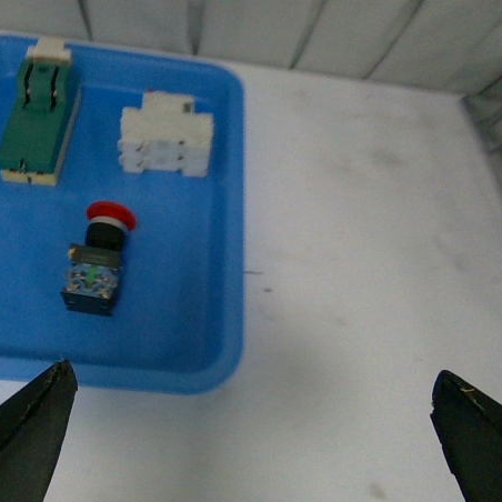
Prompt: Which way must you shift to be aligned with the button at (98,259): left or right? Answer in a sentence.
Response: The button at (98,259) is positioned to the gripper's left.

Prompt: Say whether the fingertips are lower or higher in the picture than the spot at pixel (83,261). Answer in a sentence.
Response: The fingertips are lower in the picture.

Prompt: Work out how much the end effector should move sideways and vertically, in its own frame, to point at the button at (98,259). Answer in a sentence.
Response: The sideways and vertical offset from the gripper's axis to the button at (98,259) is 3.2 in left and 2.8 in down.

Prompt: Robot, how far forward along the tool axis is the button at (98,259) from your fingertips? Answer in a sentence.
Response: The approach depth from the fingertips to the button at (98,259) is about 7.4 in.

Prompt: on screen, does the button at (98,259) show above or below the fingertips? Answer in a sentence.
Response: In the picture, the button at (98,259) is above the fingertips.

